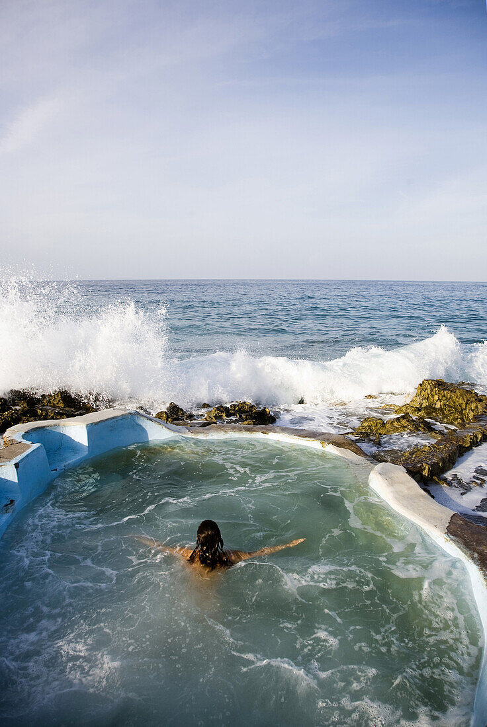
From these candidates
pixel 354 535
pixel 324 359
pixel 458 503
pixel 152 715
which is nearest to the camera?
pixel 152 715

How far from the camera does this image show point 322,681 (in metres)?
2.55

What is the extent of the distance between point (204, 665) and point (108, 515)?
86.5 inches

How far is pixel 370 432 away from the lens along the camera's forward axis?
7.59 meters

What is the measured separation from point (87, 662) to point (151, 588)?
2.35 feet

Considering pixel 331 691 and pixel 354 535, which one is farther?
pixel 354 535

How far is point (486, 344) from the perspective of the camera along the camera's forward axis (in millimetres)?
14953

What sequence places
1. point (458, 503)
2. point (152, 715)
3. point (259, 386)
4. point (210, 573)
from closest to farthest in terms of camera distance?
point (152, 715)
point (210, 573)
point (458, 503)
point (259, 386)

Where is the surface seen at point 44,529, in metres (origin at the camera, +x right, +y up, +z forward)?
(-2.05, -1.71, 4.14)

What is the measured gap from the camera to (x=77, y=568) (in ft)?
11.7

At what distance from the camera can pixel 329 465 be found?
5656mm

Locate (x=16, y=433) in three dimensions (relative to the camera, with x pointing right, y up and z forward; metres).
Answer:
(-3.12, -0.97, 5.54)

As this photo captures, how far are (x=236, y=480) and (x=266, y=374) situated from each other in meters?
5.96

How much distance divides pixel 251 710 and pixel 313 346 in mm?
14168

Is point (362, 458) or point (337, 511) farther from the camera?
point (362, 458)

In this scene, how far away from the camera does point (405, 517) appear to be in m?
4.30

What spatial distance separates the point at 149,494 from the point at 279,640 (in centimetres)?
255

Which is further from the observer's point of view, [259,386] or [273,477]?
[259,386]

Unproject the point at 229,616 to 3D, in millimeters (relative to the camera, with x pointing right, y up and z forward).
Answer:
(-103, -1933, 3062)

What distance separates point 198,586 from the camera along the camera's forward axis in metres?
3.34

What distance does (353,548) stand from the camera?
3.87 m

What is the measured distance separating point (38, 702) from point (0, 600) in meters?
1.07

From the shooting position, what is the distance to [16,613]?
309 cm
